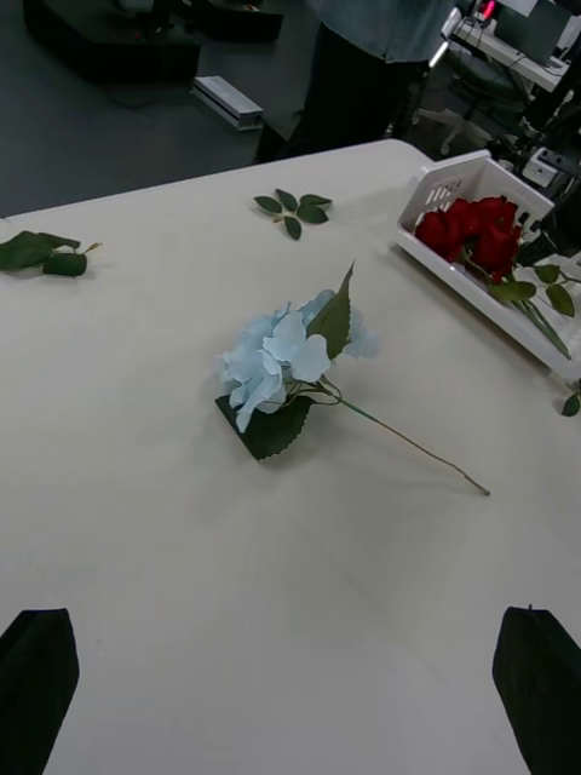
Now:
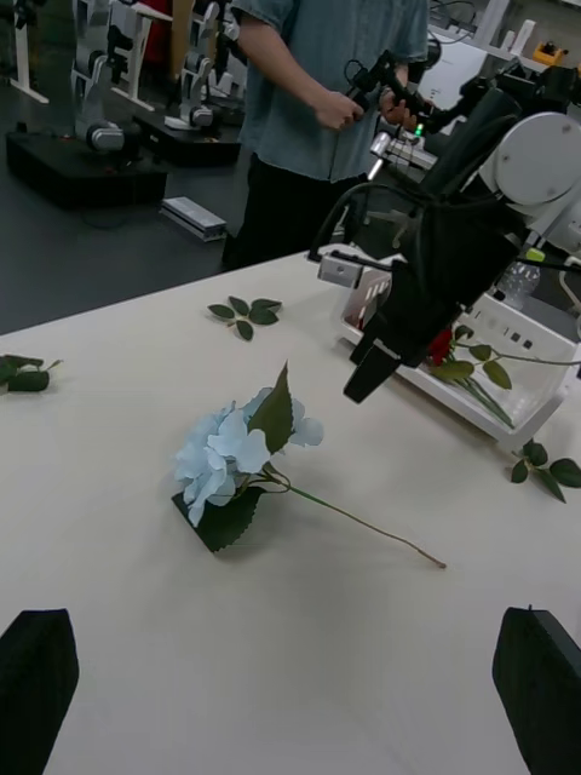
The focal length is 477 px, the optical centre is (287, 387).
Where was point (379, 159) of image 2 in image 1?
[445, 41]
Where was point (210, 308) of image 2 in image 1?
[256, 199]
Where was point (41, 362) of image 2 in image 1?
[78, 244]
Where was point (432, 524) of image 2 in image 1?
[479, 451]
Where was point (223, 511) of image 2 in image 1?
[270, 419]
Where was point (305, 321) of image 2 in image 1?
[357, 223]
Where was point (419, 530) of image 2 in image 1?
[466, 456]
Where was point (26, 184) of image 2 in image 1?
[45, 47]
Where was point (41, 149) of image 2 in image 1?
[61, 4]
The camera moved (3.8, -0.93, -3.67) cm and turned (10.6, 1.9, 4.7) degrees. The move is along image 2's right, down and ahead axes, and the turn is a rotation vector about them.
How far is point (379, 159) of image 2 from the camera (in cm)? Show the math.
Same point in image 1: (445, 41)
Lens distortion: too large to triangulate
Estimated depth ≈ 200.7 cm
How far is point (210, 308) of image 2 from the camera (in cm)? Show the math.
Same point in image 1: (256, 199)
Lens distortion: small
With the camera's turn undone = (256, 199) rotated by (-10.6, -1.9, -4.7) degrees = (231, 298)
Shift in x = 231 − 210 = 21 px
Pixels from centre = 231 − 287 = -56 px
Depth = (focal length × move right − pixels from centre × move ahead) / shift = (477 × 3.8 − (-56) × (-3.67)) / 21 = (1812.6 − 205.52) / 21 = 1607.08 / 21 = 76.5 cm
